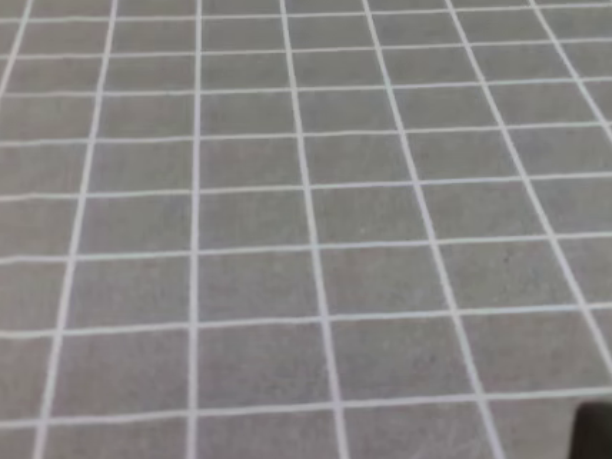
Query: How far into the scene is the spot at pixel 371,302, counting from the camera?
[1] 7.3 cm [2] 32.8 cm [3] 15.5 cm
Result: [2] 32.8 cm
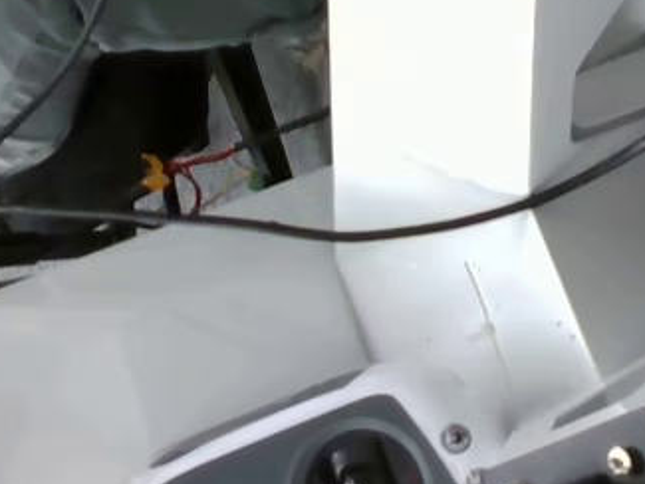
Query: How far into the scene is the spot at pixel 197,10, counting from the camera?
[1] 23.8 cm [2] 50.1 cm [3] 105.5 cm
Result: [3] 105.5 cm
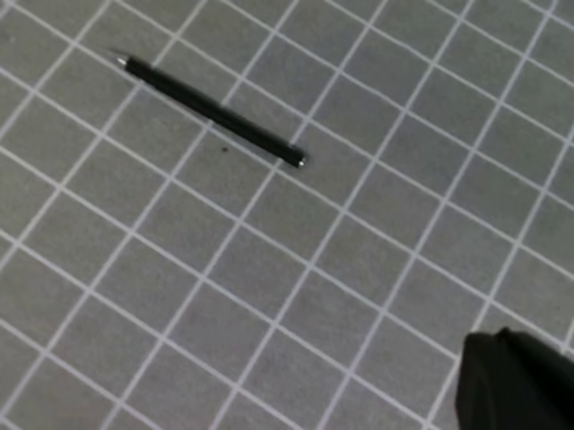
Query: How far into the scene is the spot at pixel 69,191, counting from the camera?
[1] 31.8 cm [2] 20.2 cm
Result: [1] 31.8 cm
